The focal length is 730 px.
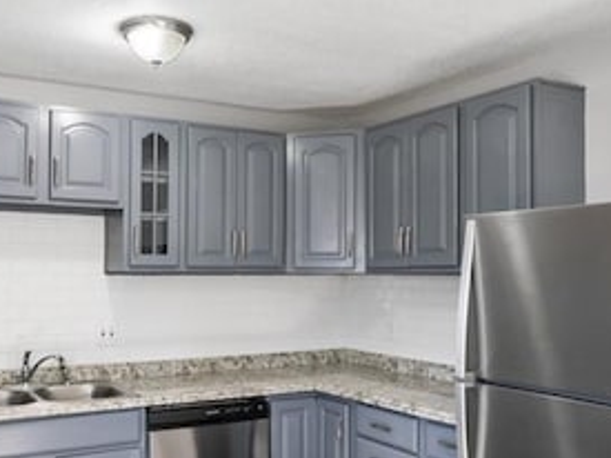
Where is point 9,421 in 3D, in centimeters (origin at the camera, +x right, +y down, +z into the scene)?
(-121, 79, 284)

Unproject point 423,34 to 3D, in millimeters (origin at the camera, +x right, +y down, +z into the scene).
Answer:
(473, -788, 3104)

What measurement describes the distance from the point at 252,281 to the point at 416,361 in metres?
1.07

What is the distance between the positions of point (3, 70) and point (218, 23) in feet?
4.19

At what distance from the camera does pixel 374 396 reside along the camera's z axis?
131 inches

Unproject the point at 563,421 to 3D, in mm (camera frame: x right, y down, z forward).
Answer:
(753, 570, 2155)

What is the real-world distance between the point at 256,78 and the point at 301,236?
87 centimetres

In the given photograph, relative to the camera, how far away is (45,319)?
3595 mm

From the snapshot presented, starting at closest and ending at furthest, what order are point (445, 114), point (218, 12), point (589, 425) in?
point (589, 425)
point (218, 12)
point (445, 114)

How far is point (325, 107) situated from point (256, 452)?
6.90 ft

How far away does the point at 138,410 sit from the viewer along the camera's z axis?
318cm

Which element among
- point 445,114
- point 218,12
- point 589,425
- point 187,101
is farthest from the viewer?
point 187,101

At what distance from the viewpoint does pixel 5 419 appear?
111 inches

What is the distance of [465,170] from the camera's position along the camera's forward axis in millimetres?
3327

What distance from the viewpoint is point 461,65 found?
3.57 m

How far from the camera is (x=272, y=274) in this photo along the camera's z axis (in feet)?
13.6

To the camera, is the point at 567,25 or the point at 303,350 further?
the point at 303,350

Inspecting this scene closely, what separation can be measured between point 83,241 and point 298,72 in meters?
1.40

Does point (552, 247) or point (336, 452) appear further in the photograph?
point (336, 452)

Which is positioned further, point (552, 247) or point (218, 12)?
point (218, 12)

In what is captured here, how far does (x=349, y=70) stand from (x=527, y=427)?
2.00 meters

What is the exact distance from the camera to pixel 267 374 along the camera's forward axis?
406 centimetres

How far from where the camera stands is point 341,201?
3993 millimetres
